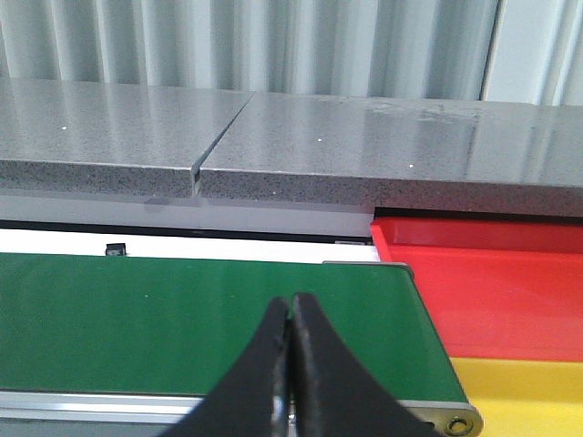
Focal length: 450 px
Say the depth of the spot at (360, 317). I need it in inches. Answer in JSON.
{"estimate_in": 12.7}
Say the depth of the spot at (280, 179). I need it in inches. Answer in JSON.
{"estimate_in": 20.9}
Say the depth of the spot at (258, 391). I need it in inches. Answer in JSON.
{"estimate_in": 2.8}
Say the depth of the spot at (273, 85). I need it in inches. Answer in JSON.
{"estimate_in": 41.3}
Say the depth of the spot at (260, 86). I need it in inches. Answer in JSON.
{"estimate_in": 40.7}
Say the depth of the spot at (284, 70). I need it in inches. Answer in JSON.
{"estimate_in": 41.1}
